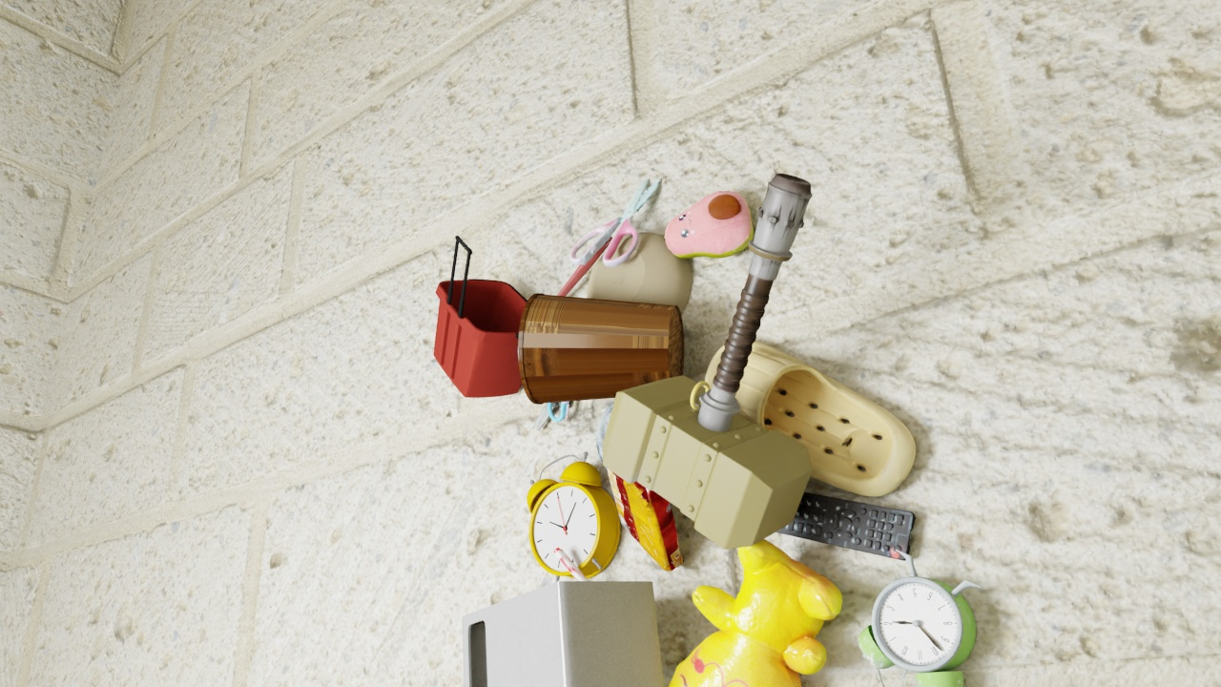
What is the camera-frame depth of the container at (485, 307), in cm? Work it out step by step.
Opposite edges: (468, 246), (463, 395)
True span across the view ~ 19.8 cm
Span in the image = sqrt((468 - 463)**2 + (395 - 246)**2) = 149 px
Focal length ~ 880 px
Depth = focal length * true span / span in the image = 880 * 19.8 / 149 = 116.9 cm
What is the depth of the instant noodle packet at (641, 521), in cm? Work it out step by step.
Opposite edges: (610, 473), (680, 564)
True span across the view ~ 12.5 cm
Span in the image = sqrt((680 - 610)**2 + (564 - 473)**2) = 115 px
Depth = focal length * true span / span in the image = 880 * 12.5 / 115 = 95.7 cm
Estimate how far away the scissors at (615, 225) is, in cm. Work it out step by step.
Opposite edges: (572, 261), (662, 181)
True span across the view ~ 15.4 cm
Span in the image = sqrt((662 - 572)**2 + (261 - 181)**2) = 120 px
Depth = focal length * true span / span in the image = 880 * 15.4 / 120 = 112.9 cm
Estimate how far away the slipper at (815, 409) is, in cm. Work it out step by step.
Opposite edges: (740, 380), (908, 475)
True span across the view ~ 19.7 cm
Span in the image = sqrt((908 - 740)**2 + (475 - 380)**2) = 193 px
Depth = focal length * true span / span in the image = 880 * 19.7 / 193 = 89.8 cm
